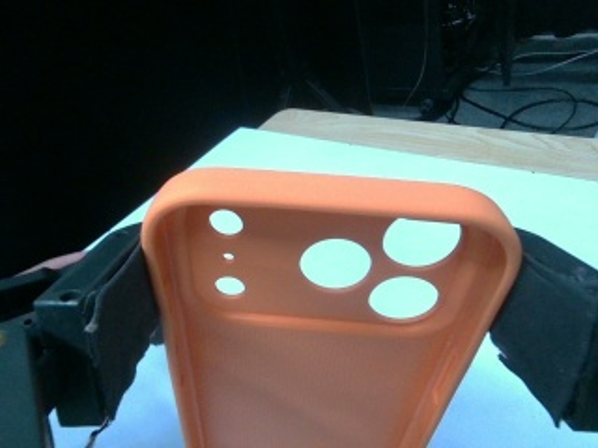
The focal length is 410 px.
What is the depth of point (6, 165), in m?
0.847
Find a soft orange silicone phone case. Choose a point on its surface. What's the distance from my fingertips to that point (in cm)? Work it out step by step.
Where the fingertips would meet: at (307, 246), depth ≈ 11.2 cm
Soft orange silicone phone case: at (301, 370), depth ≈ 10.2 cm
Forward = object depth - fingertip depth = 10.2 - 11.2 = -1.0 cm
Right of the fingertips ≈ -0.2 cm
Down from the fingertips ≈ 3.1 cm
Distance = √(forward² + right² + down²) = √((-1.0)² + (-0.2)² + 3.1²) = 3.3 cm
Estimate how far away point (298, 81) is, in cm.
152.1
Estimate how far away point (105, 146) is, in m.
1.030
